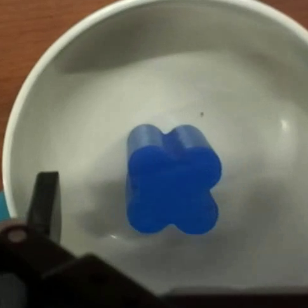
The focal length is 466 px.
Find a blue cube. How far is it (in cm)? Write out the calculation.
Location: (172, 188)
Endpoints: (126, 179), (219, 180)
Size in the image = √((219 - 126)² + (180 - 179)²) = 93 px
Real size ≈ 3.6 cm
Distance = focal length × real size / size in the image = 466 × 3.6 / 93 = 18.0 cm
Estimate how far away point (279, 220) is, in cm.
18.5
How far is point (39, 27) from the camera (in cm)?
21.4
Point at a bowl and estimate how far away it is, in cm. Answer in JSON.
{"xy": [93, 104], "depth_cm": 21.5}
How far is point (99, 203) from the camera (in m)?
0.223
